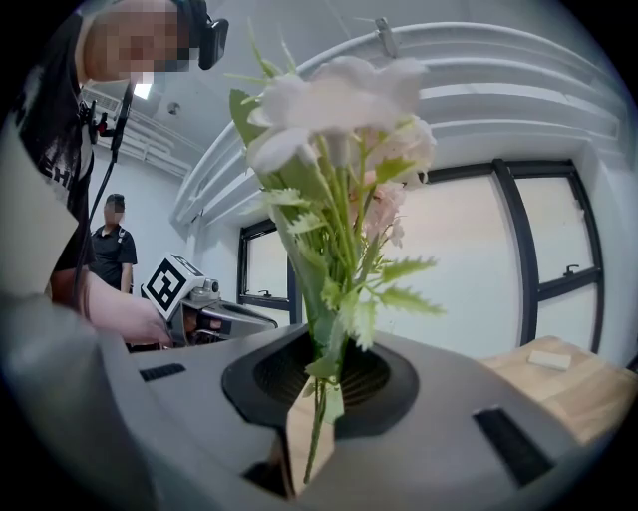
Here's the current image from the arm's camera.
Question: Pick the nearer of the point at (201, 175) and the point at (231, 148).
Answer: the point at (231, 148)

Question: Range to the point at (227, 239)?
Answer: 1.729 m

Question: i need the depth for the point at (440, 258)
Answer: 0.813 m

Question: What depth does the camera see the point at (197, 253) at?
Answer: 1.916 m

